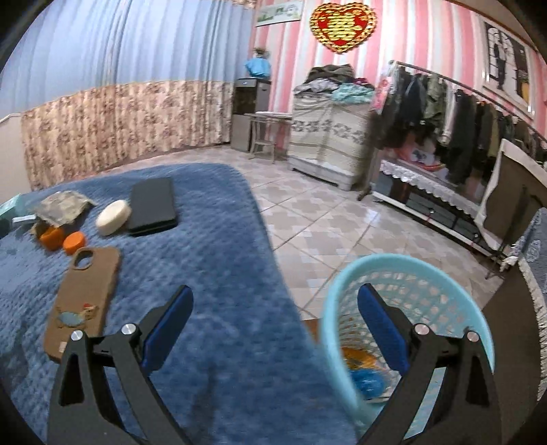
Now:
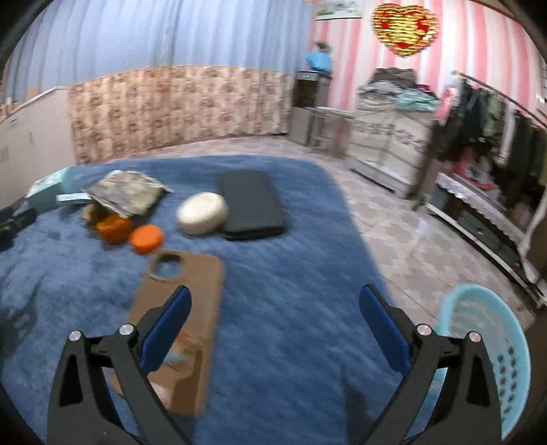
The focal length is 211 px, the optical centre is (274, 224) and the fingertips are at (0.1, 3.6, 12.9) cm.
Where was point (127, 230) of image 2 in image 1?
[60, 238]
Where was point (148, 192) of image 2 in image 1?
[76, 206]
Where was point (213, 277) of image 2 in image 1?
[112, 264]
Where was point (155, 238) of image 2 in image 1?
[79, 241]
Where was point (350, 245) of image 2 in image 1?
[234, 229]
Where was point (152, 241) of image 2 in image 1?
[76, 243]
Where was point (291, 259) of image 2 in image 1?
[175, 245]
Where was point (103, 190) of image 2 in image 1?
[44, 208]
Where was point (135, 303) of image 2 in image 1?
[61, 288]
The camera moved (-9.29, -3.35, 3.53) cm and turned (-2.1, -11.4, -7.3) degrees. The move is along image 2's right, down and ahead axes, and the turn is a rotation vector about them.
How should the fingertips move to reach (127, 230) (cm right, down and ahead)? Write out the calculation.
In image 1: (60, 238)
Lens distortion: too large to triangulate
Depth ~ 21.0 cm
Right of the camera ~ -17.9 cm
Down from the camera ~ 0.7 cm
From the fingertips = (right, down, depth) - fingertips = (-17.9, 0.7, 21.0) - (0.1, 3.6, 12.9) = (-18.0, -2.9, 8.1) cm
Is that point where the fingertips would close? no
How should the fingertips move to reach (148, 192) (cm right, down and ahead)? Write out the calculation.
In image 1: (76, 206)
Lens distortion: too large to triangulate
Depth ~ 25.9 cm
Right of the camera ~ -17.8 cm
Down from the camera ~ -4.6 cm
From the fingertips = (right, down, depth) - fingertips = (-17.8, -4.6, 25.9) - (0.1, 3.6, 12.9) = (-17.9, -8.2, 13.0) cm
Is that point where the fingertips would close? no
